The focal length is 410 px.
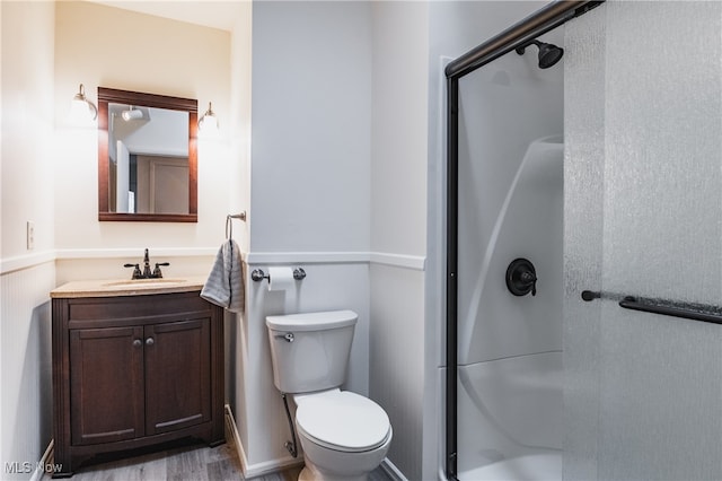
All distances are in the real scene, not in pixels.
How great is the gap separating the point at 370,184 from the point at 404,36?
706 mm

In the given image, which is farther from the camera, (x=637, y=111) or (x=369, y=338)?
(x=369, y=338)

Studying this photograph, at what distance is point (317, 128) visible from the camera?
2.04m

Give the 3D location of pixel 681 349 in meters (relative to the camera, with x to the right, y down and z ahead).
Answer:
(0.94, 0.32, 1.21)

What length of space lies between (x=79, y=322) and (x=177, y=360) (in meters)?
0.47

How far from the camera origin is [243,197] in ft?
6.94

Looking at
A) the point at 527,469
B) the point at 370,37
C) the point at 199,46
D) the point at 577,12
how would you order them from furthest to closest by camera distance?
the point at 199,46
the point at 370,37
the point at 527,469
the point at 577,12

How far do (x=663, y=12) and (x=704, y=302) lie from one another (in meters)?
0.83

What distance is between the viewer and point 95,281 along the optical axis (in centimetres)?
226

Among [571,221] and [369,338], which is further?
[369,338]

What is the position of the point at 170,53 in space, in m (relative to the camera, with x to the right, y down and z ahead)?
(-1.14, -1.12, 2.47)

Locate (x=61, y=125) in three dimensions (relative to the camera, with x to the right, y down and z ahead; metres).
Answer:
(-1.63, -0.62, 2.24)

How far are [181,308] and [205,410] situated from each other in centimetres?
55

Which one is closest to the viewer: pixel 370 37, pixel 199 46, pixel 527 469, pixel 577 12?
pixel 577 12

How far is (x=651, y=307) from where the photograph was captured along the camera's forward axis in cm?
125

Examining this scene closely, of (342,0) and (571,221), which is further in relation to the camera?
(342,0)

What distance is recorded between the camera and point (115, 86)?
2354 millimetres

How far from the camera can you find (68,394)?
189cm

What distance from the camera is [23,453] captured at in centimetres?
169

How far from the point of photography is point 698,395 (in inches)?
46.2

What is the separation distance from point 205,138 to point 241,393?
4.98 ft

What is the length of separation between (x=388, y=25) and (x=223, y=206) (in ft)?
4.70

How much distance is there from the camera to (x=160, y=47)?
96.2 inches
